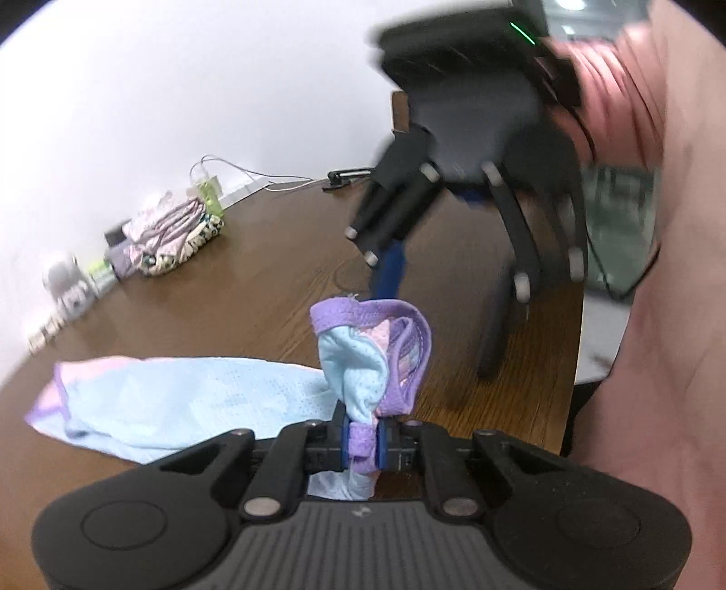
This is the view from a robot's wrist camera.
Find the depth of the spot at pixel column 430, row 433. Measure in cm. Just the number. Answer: 10.5
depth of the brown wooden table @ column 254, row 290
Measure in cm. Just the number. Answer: 34.8
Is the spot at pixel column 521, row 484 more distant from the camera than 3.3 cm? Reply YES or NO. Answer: YES.
